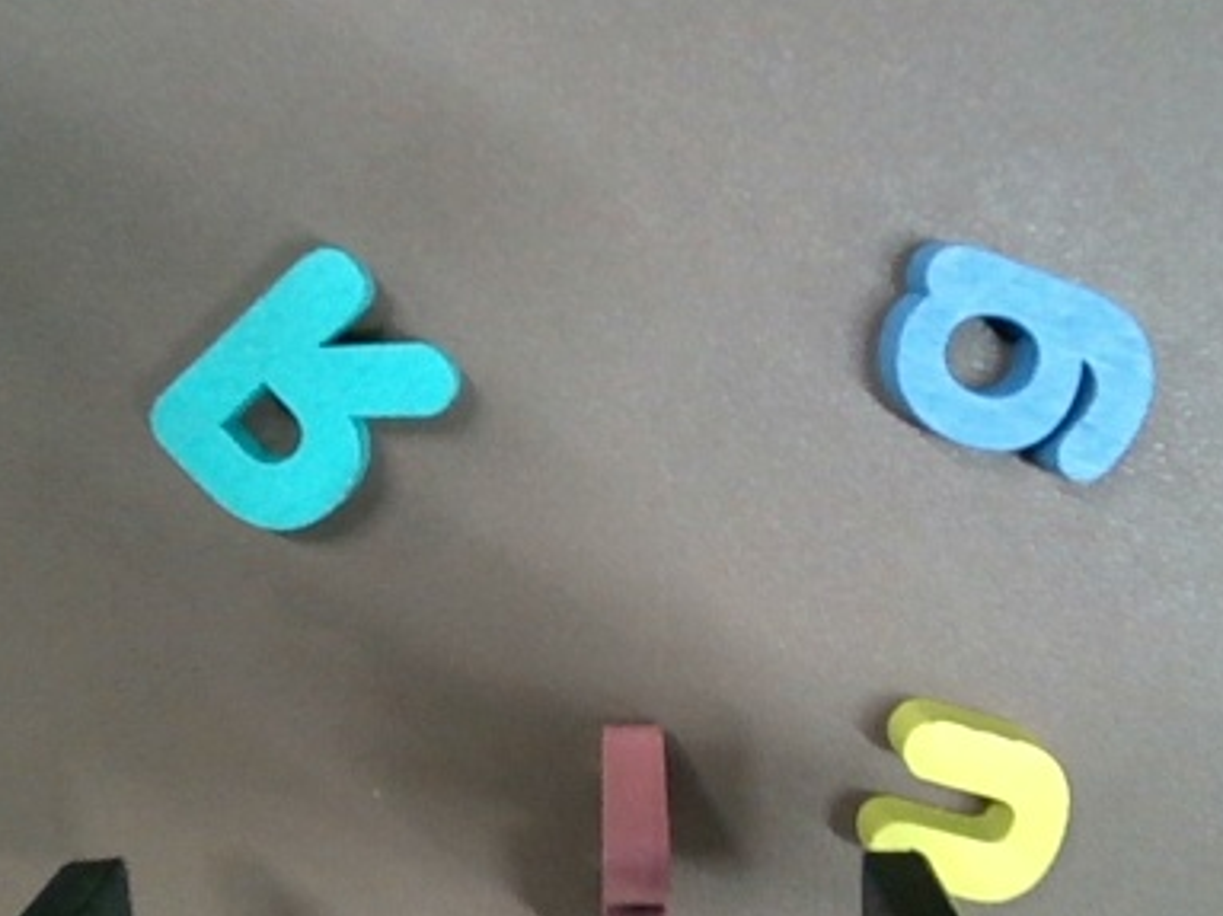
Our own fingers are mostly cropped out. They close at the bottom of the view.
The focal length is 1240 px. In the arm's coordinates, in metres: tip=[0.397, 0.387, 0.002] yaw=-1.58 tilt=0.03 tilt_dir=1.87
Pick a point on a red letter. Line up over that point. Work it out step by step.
Red letter: at (640, 866)
Going straight down, the gripper lands at: (504, 850)
Gap right in the image: about 0.019 m
Gap up in the image: about 0.008 m
Image right, in the arm's axes = (cos(yaw), sin(yaw)) = (cos(-1.58), sin(-1.58)) = (-0.009, -1.000)
Image up, in the arm's axes = (-sin(yaw), cos(yaw)) = (1.000, -0.009)
Move = gap right * image right + gap up * image up = 0.019 * (-0.009, -1.000) + 0.008 * (1.000, -0.009) = (0.008, -0.019) m
Goal = tip + move = (0.397, 0.387) + (0.008, -0.019) = (0.405, 0.368) m
Distance to move = sqrt(0.008^2 + (-0.019)^2) = 0.021 m
Lined up before the move (within 0.02 m)? 0.021 >= 0.02, so no
